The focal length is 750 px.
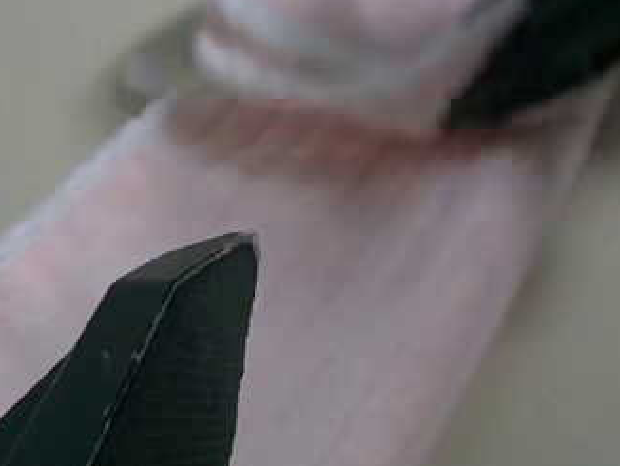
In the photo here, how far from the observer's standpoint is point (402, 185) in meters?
0.201

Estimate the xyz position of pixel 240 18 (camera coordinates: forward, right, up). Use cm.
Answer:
(21.1, -1.9, 6.0)

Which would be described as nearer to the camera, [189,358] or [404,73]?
[189,358]

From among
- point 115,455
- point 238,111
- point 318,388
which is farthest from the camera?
point 238,111

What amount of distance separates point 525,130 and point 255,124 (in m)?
0.078

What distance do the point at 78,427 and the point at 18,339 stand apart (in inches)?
5.03

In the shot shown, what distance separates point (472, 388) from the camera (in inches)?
6.21

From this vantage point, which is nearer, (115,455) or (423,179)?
(115,455)

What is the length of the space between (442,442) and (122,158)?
12.4cm

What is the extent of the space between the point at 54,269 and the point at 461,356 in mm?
103

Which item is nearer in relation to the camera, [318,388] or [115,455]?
[115,455]

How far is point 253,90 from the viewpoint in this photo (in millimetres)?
218

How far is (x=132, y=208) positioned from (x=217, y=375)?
5.05 inches

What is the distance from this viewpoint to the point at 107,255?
0.197 meters

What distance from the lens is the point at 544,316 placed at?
168mm

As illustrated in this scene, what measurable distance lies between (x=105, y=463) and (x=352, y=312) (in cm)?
11.5

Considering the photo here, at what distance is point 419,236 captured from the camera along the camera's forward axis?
0.189 metres

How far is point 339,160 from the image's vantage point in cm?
20.9

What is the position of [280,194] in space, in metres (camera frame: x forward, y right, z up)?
(0.205, -0.007, 0.010)

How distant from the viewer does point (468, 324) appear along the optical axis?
0.169 metres

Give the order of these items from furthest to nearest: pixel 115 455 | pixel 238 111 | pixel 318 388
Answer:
pixel 238 111, pixel 318 388, pixel 115 455

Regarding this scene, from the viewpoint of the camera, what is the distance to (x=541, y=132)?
205 millimetres

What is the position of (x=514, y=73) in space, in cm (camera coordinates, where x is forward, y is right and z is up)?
(17.8, 5.0, 3.9)
